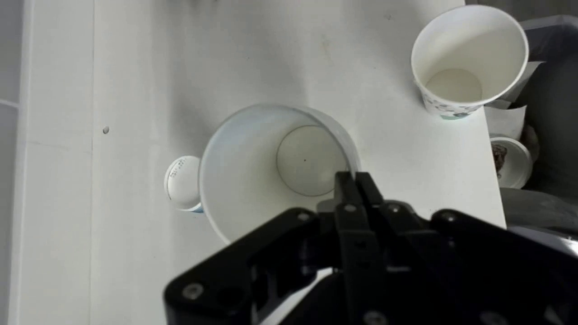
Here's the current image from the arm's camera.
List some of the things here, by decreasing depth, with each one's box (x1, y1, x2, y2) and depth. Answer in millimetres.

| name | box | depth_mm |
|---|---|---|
| small white bottle cap | [164, 156, 203, 213] | 366 |
| white paper cup | [411, 5, 528, 120] | 351 |

